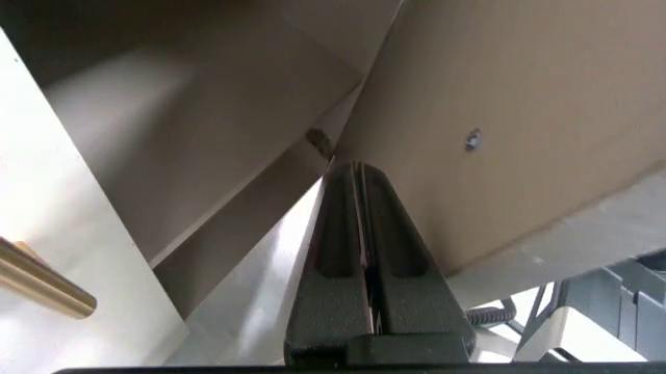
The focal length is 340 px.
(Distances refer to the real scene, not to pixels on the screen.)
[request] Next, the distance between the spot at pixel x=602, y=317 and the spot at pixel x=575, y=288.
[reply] 3.6 centimetres
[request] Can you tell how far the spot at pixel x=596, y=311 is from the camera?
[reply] 36.9 centimetres
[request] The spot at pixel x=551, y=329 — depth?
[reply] 35.6 centimetres
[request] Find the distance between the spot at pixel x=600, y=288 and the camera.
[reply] 38.6 centimetres
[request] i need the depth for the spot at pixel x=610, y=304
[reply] 37.7 centimetres
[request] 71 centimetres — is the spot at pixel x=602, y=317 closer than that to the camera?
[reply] Yes
